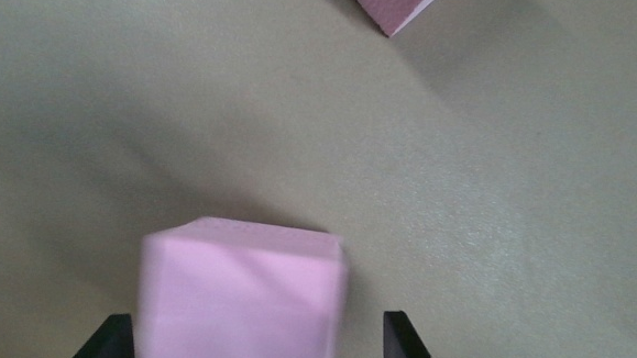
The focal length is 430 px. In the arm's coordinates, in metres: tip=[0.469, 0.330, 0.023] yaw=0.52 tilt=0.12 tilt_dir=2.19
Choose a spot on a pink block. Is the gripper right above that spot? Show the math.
Pink block: pixel (241, 321)
Going straight down, the gripper lands at: (259, 317)
Offset right in the picture ≈ -0.004 m
Offset up in the picture ≈ 0.011 m
Picture right, in the arm's axes = (cos(yaw), sin(yaw)) = (cos(0.52), sin(0.52)) = (0.868, 0.497)
Picture up, in the arm's axes = (-sin(yaw), cos(yaw)) = (-0.497, 0.868)
Move = offset right × picture right + offset up × picture up = -0.004 × (0.868, 0.497) + 0.011 × (-0.497, 0.868) = (-0.009, 0.008) m
New position = tip + move = (0.469, 0.330) + (-0.009, 0.008) = (0.460, 0.338) m
Length of the move = √((-0.009)² + 0.008²) = 0.012 m
Lined up (within 0.02 m)? 0.012 < 0.02, so yes
